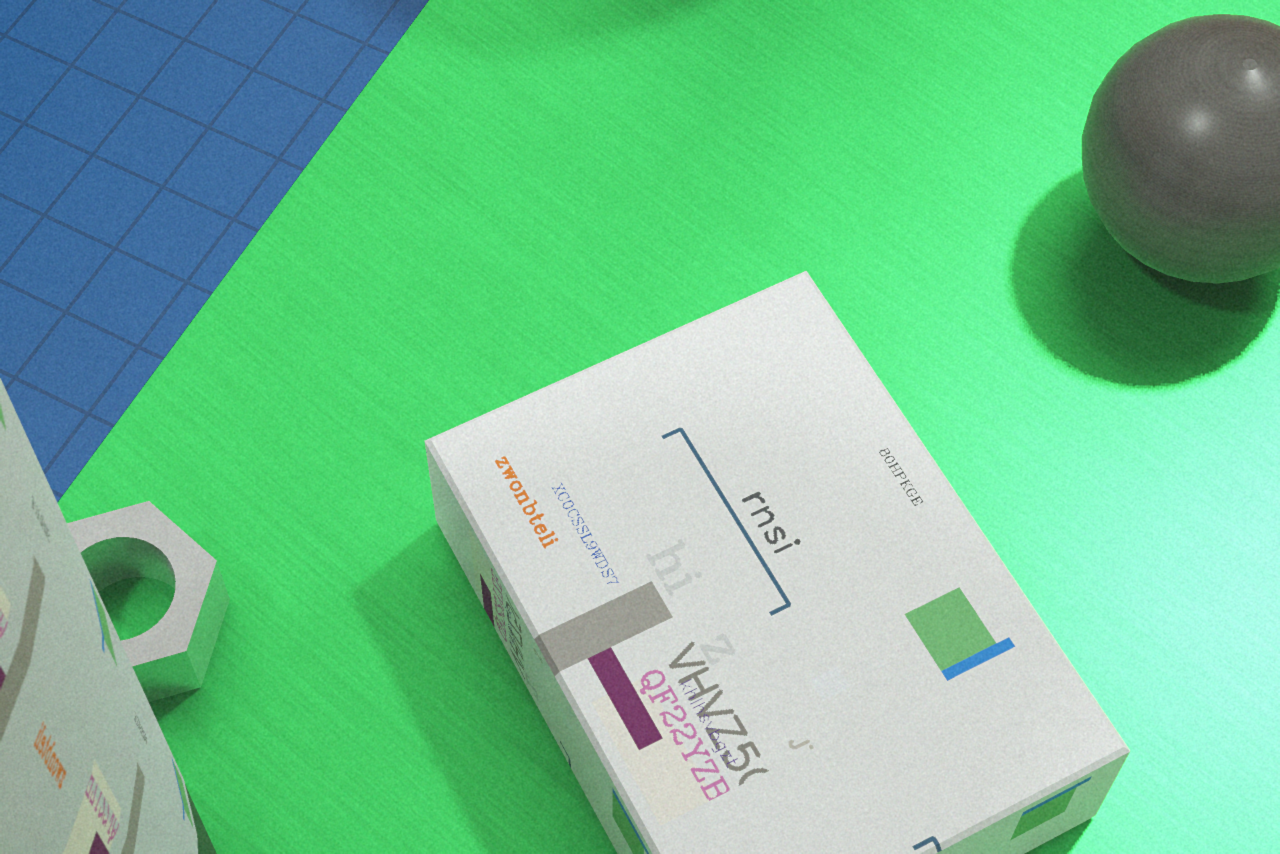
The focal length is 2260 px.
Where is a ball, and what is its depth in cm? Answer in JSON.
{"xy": [1191, 149], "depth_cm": 34.3}
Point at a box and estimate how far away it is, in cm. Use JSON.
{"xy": [766, 603], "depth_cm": 31.6}
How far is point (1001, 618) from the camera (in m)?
0.32
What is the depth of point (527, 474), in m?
0.33
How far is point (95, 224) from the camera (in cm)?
37.9
